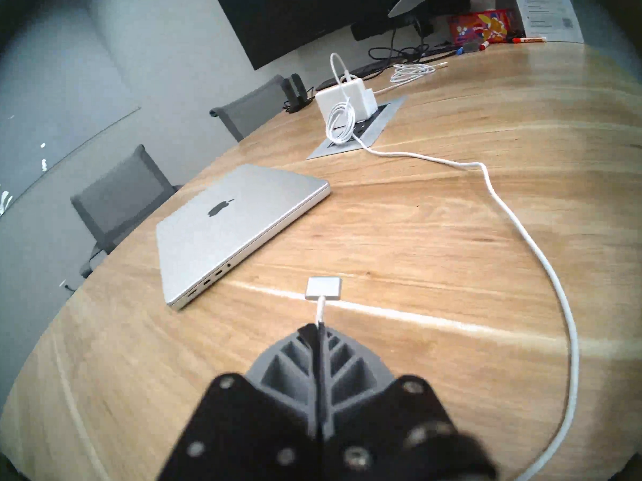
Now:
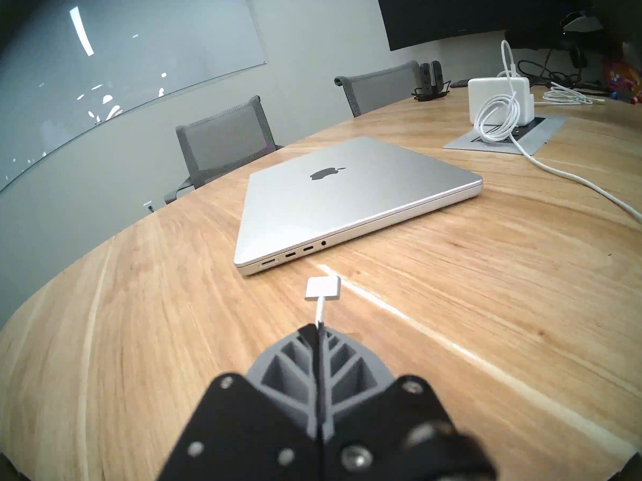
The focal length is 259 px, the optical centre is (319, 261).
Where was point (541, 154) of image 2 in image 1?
[377, 143]
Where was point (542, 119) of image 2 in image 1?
[384, 106]
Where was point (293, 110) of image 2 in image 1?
[180, 146]
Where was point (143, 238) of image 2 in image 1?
[79, 315]
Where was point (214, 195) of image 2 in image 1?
[128, 254]
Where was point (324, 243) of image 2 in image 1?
[229, 265]
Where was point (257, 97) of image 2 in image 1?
[141, 146]
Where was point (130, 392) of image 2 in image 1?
[123, 423]
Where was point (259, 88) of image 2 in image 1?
[140, 135]
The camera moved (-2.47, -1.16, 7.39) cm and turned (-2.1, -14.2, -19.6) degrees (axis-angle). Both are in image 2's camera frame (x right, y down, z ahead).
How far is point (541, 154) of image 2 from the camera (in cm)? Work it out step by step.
In image 1: (377, 143)
Lens distortion: too large to triangulate
Estimated depth ≈ 25.3 cm
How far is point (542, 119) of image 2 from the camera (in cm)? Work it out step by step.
In image 1: (384, 106)
Lens distortion: too large to triangulate
Estimated depth ≈ 35.5 cm
